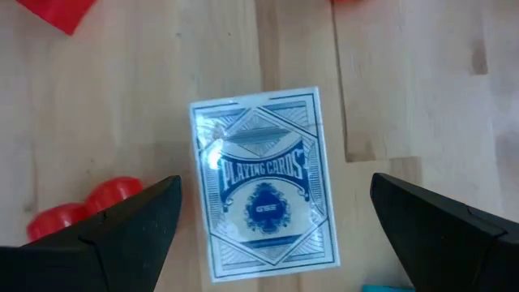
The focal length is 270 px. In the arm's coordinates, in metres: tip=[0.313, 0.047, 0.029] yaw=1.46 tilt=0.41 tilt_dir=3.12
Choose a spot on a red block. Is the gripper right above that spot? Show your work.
Red block: pixel (62, 19)
Where the gripper would land: (281, 184)
Offset right in the image ≈ -0.115 m
Offset up in the image ≈ 0.086 m
Image right, in the arm's axes = (cos(yaw), sin(yaw)) = (cos(1.46), sin(1.46)) = (0.111, 0.994)
Image up, in the arm's axes = (-sin(yaw), cos(yaw)) = (-0.994, 0.111)
Move = offset right × image right + offset up × image up = -0.115 × (0.111, 0.994) + 0.086 × (-0.994, 0.111) = (-0.098, -0.105) m
New position = tip + move = (0.313, 0.047) + (-0.098, -0.105) = (0.215, -0.058) m
Distance to move = √((-0.098)² + (-0.105)²) = 0.144 m
Lined up (within 0.02 m)? 0.144 ≥ 0.02, so no
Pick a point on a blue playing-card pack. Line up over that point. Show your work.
Blue playing-card pack: pixel (258, 135)
Where the gripper would land: (281, 184)
Offset right in the image ≈ -0.011 m
Offset up in the image ≈ 0.024 m
Image right, in the arm's axes = (cos(yaw), sin(yaw)) = (cos(1.46), sin(1.46)) = (0.111, 0.994)
Image up, in the arm's axes = (-sin(yaw), cos(yaw)) = (-0.994, 0.111)
Move = offset right × image right + offset up × image up = -0.011 × (0.111, 0.994) + 0.024 × (-0.994, 0.111) = (-0.025, -0.008) m
New position = tip + move = (0.313, 0.047) + (-0.025, -0.008) = (0.288, 0.039) m
Distance to move = √((-0.025)² + (-0.008)²) = 0.026 m
Lined up before moving (within 0.02 m)? 0.026 ≥ 0.02, so no
